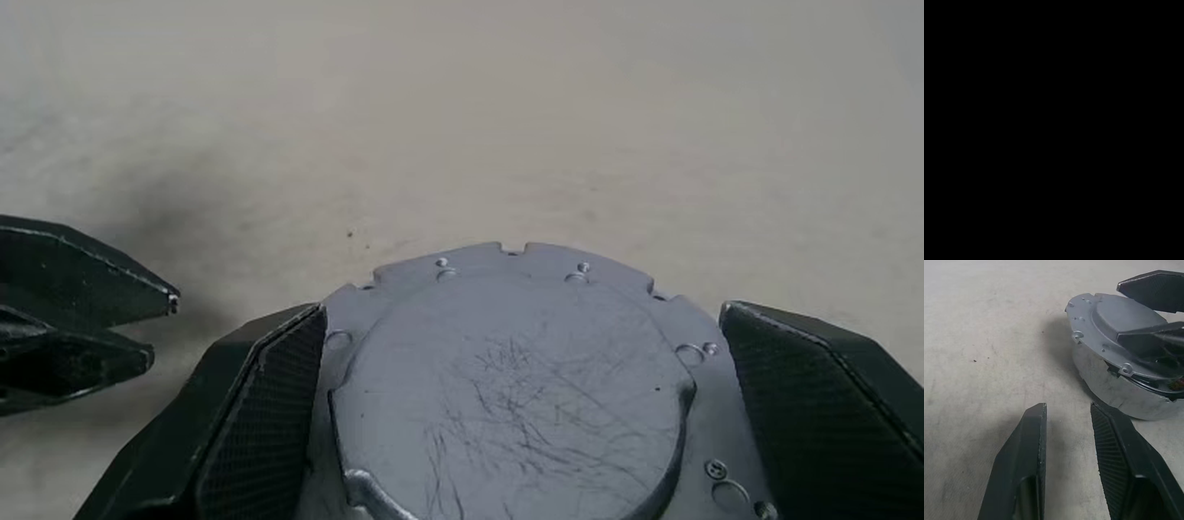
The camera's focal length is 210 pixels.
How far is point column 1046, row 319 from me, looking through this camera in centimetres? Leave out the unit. 19.6
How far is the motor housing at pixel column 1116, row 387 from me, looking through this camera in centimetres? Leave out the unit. 12.8
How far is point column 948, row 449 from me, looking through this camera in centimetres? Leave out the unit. 10.4
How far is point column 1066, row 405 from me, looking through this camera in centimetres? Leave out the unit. 13.8
